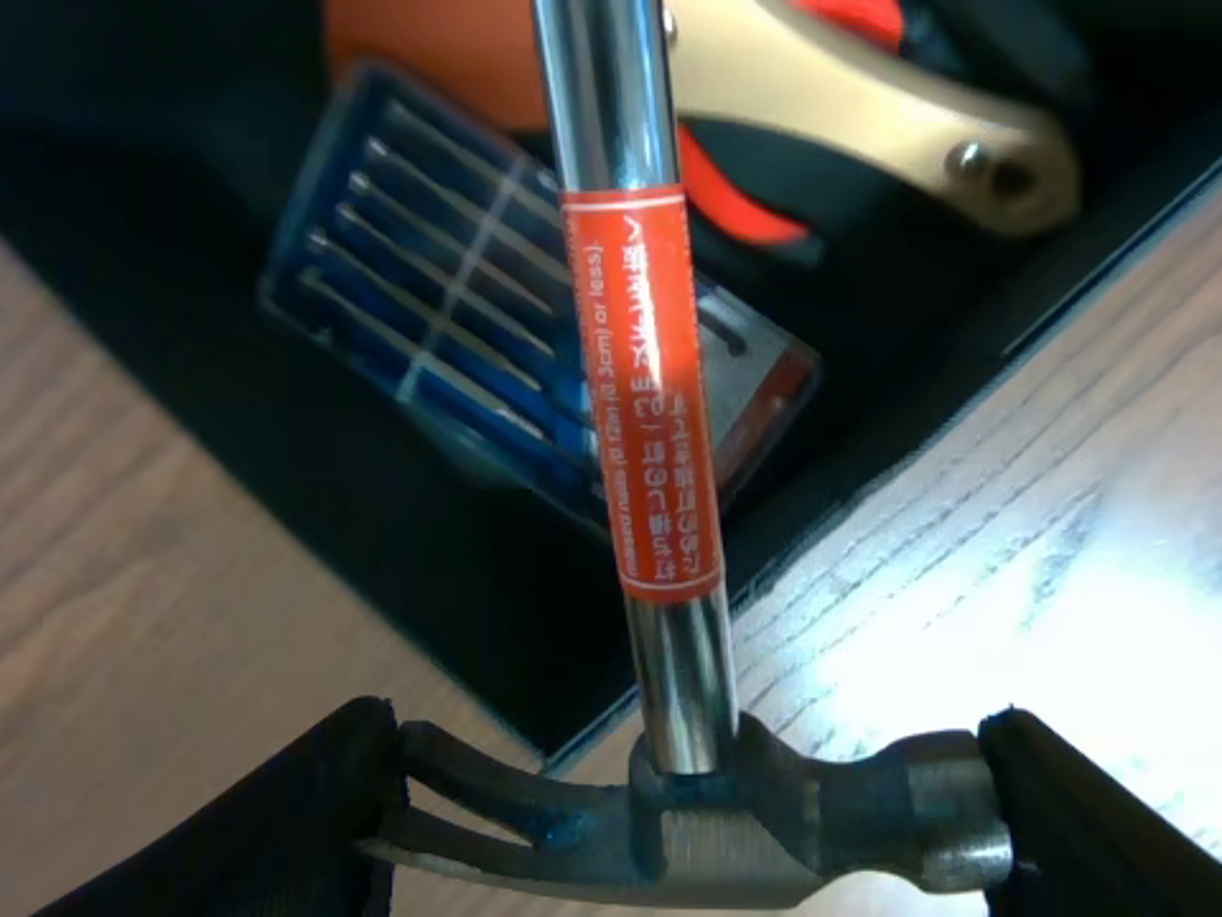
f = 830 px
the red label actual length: 3.7 cm
